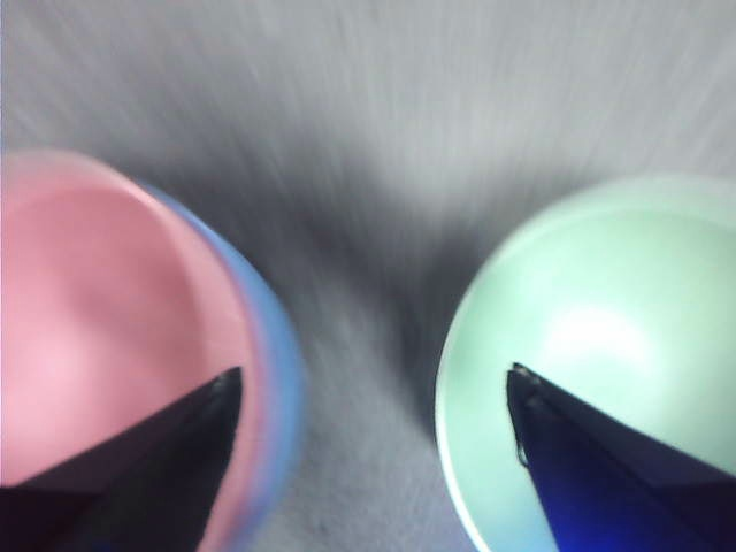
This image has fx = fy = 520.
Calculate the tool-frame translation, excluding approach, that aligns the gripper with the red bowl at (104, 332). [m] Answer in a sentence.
The in-plane displacement from the gripper axis to the red bowl at (104, 332) amounts to 0.122 metres left and 0.034 metres down.
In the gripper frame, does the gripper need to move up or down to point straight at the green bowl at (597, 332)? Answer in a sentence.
In the gripper frame, the vertical direction toward the green bowl at (597, 332) is down.
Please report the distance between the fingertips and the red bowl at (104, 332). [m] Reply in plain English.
Straight-line range from the fingertips to the red bowl at (104, 332): 0.160 metres.
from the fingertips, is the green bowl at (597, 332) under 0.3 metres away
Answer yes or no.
yes
